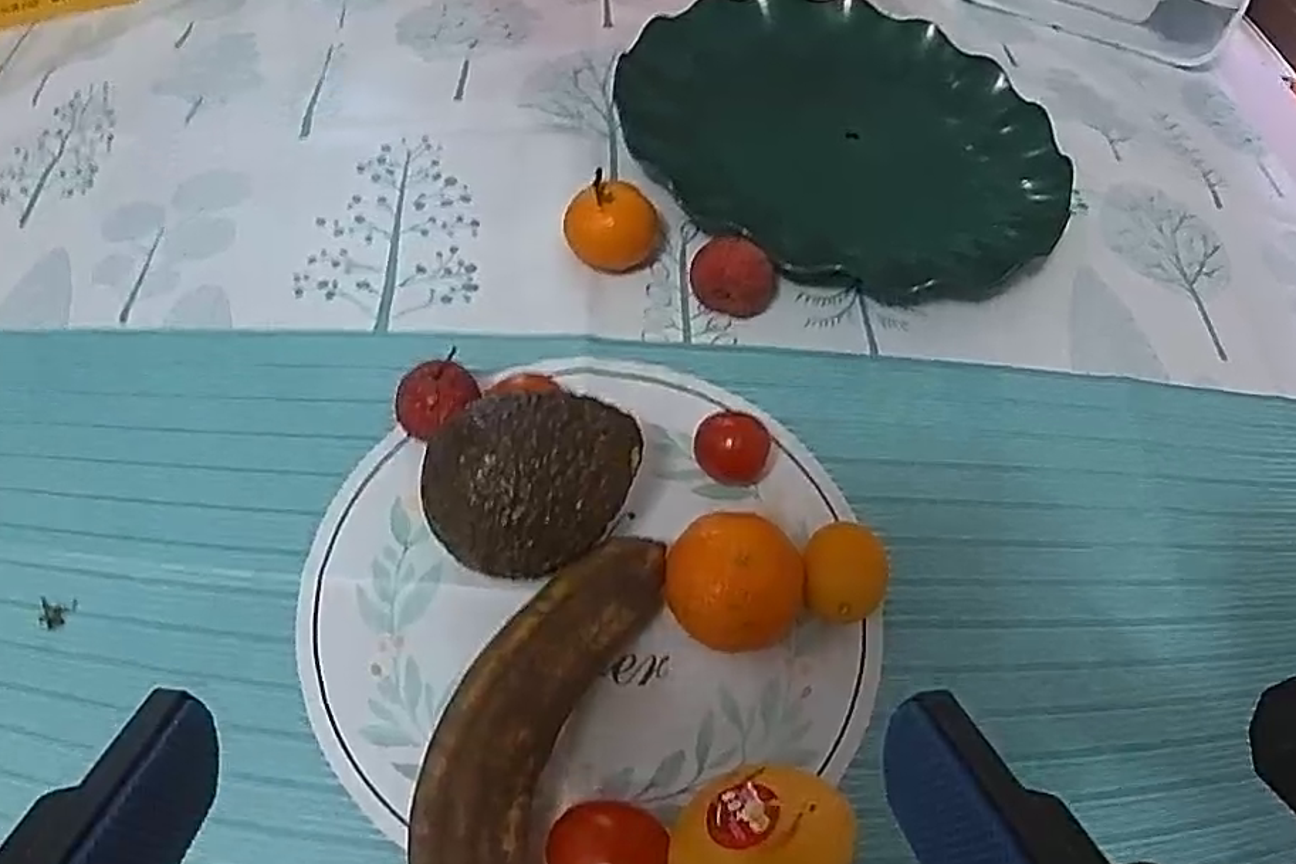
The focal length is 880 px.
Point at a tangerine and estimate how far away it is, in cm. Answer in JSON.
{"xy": [609, 226], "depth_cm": 35.3}
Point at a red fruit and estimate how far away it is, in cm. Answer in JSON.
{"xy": [734, 275], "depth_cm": 34.1}
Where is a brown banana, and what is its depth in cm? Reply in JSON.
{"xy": [521, 737], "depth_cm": 24.6}
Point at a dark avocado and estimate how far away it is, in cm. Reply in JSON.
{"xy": [521, 488], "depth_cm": 26.5}
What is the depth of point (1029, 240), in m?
0.35
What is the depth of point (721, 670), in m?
0.28
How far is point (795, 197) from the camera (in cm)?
39.1
